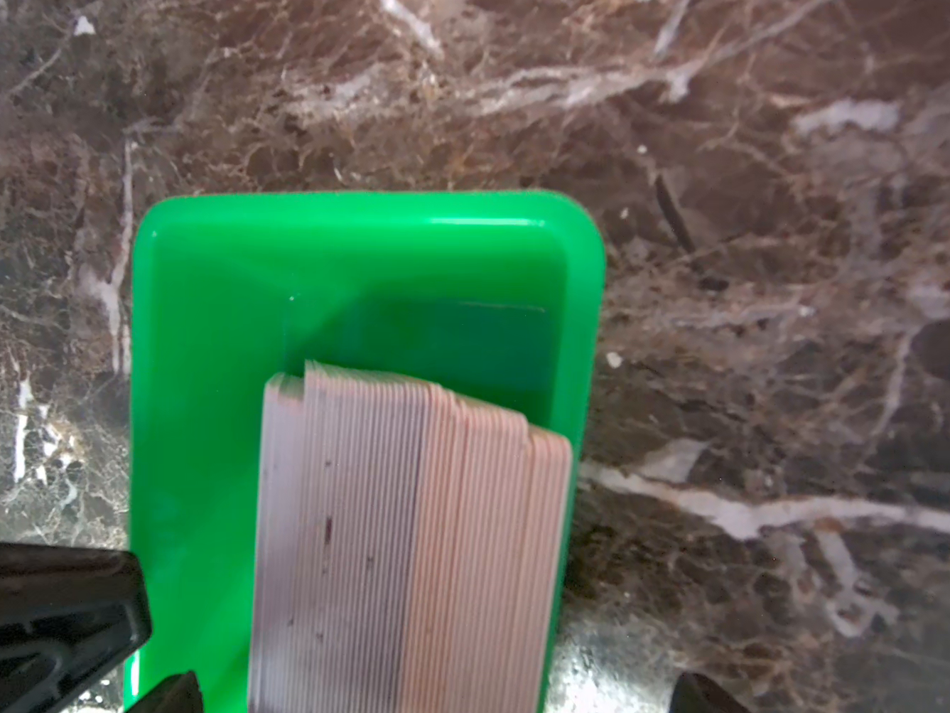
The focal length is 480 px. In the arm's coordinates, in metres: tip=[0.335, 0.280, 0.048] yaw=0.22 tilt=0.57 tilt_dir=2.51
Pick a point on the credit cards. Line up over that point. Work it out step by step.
Credit cards: at (403, 576)
Where the gripper would land: (426, 702)
Error right in the image: about 0.002 m
Error up in the image: about 0.028 m
Image right, in the arm's axes = (cos(yaw), sin(yaw)) = (cos(0.22), sin(0.22)) = (0.976, 0.218)
Image up, in the arm's axes = (-sin(yaw), cos(yaw)) = (-0.218, 0.976)
Move = error right * image right + error up * image up = 0.002 * (0.976, 0.218) + 0.028 * (-0.218, 0.976) = (-0.004, 0.028) m
Goal = tip + move = (0.335, 0.280) + (-0.004, 0.028) = (0.331, 0.308) m
Length of the move = sqrt((-0.004)^2 + 0.028^2) = 0.028 m
Already lined up (within 0.02 m)? 0.028 >= 0.02, so no
